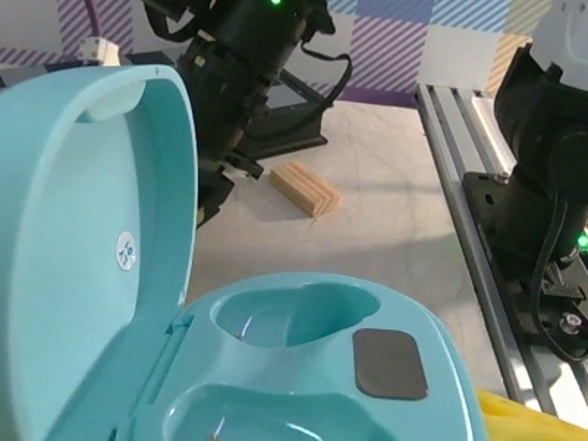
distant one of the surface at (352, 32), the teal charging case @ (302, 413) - the surface at (352, 32)
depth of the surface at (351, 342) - 7.7 cm
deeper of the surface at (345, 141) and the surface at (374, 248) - the surface at (345, 141)
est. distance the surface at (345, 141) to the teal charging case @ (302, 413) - 51.5 cm
